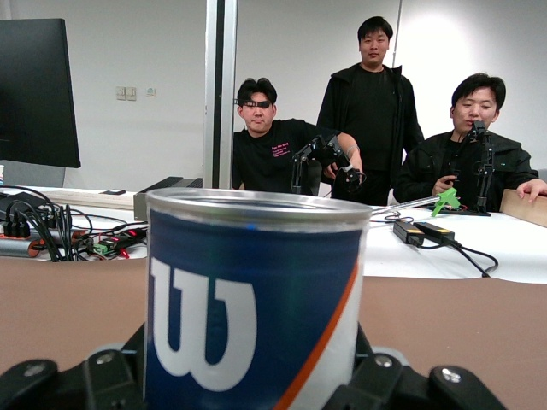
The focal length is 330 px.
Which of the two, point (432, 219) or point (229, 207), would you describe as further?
point (432, 219)

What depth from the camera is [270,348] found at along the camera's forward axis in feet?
0.282

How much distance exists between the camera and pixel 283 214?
8.3 cm

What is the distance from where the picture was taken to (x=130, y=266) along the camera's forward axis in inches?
21.33

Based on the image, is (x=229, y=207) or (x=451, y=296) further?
(x=451, y=296)

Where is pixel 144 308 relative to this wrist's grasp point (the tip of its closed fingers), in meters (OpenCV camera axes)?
(-0.160, 0.067, 0.261)

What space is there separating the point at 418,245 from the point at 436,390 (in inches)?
29.11

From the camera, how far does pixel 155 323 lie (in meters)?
0.095

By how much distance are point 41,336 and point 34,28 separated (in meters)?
0.690

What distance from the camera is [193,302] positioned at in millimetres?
86

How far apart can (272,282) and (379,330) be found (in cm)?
38.3

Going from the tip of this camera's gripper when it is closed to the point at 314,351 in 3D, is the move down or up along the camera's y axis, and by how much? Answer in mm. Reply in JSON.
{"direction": "up", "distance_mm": 23}

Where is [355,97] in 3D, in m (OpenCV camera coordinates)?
(0.409, -0.569, 1.694)

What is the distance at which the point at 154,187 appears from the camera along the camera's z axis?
2.237 ft

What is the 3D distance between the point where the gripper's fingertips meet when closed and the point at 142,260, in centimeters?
45.7

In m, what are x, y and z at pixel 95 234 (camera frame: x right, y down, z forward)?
(-0.369, 0.053, 0.672)

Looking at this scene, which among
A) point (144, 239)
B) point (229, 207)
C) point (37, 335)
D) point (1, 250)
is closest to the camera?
point (229, 207)

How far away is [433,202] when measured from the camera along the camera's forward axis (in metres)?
1.168

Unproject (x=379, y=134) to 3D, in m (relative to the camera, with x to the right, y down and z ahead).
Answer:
(0.531, -0.383, 1.707)

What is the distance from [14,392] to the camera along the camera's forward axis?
9.1 cm

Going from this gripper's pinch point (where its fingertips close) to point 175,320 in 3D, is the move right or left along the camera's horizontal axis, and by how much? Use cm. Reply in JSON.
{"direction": "left", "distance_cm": 1.7}

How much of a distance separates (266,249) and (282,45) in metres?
3.240

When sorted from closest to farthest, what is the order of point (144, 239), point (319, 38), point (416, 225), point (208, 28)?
point (208, 28), point (144, 239), point (416, 225), point (319, 38)

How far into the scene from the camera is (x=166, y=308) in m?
0.091

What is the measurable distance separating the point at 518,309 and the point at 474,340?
144mm

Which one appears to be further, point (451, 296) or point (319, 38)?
point (319, 38)

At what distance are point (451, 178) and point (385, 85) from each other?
2.163ft
